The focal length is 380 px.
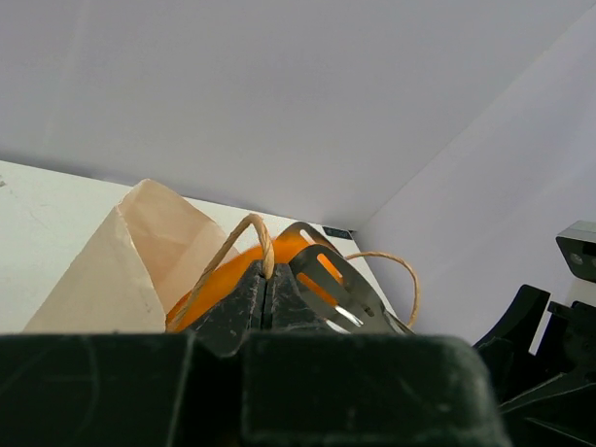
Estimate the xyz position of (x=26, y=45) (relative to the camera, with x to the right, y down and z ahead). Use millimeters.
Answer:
(-355, -234, 485)

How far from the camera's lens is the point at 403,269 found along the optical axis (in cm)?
102.0

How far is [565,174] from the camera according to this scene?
787 millimetres

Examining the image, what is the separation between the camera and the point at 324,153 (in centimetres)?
84.4

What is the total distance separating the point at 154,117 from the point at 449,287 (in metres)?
0.752

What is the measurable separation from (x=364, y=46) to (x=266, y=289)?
666 mm

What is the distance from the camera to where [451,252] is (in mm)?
935

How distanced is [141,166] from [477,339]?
0.805m

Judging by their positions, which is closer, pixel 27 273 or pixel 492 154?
pixel 27 273

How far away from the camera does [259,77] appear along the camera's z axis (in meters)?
0.650

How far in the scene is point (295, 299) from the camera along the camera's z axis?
0.340 ft

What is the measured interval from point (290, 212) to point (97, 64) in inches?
21.33

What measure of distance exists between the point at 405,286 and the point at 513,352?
2.369 feet

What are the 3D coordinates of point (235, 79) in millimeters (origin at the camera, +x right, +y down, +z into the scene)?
(-104, -241, 636)

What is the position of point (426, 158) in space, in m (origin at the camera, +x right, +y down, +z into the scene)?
(0.330, -0.167, 0.995)

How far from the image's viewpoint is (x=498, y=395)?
0.293m

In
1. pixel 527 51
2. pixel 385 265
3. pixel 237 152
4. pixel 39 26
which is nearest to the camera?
pixel 39 26

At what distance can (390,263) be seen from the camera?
3.442ft

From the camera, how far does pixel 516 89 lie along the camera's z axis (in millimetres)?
874

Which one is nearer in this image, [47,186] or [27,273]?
[27,273]

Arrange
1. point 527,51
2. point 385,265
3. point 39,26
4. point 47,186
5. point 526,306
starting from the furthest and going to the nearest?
point 385,265 > point 527,51 > point 47,186 > point 39,26 > point 526,306

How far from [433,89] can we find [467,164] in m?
0.223

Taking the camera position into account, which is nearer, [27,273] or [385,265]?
[27,273]
